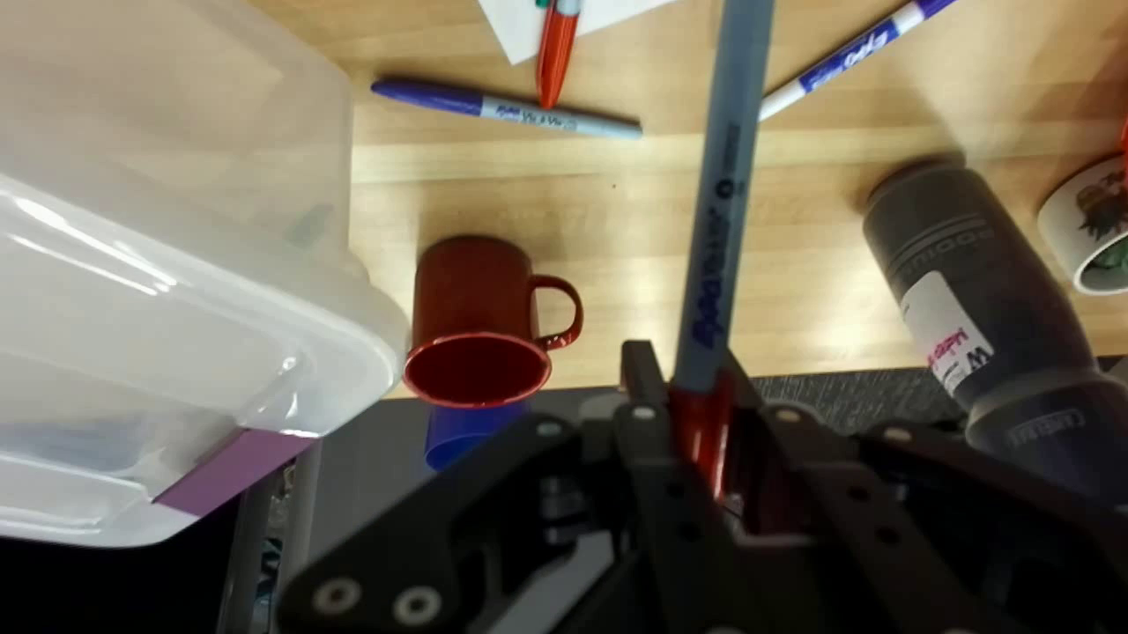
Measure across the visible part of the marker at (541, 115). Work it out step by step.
True span: about 14.8 cm
Edges: (372, 85), (641, 133)
Apparent span = sqrt((641 - 372)^2 + (133 - 85)^2) = 273 px
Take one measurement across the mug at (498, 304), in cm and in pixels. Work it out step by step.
True span: about 11.0 cm
Edges: (485, 407), (506, 242)
Apparent span = sqrt((506 - 485)^2 + (407 - 242)^2) = 166 px
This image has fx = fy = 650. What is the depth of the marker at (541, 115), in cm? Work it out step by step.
Depth = focal length * true span / apparent span = 650 * 14.8 / 273 = 35.2 cm
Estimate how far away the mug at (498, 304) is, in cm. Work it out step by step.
Depth = focal length * true span / apparent span = 650 * 11.0 / 166 = 43.1 cm
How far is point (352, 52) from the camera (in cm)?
31.1
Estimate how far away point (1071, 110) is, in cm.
39.4
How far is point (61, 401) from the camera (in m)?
0.249
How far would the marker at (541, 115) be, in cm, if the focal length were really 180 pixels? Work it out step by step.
Depth = focal length * true span / apparent span = 180 * 14.8 / 273 = 9.8 cm
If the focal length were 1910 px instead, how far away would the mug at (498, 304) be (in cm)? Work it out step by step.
Depth = focal length * true span / apparent span = 1910 * 11.0 / 166 = 126.6 cm
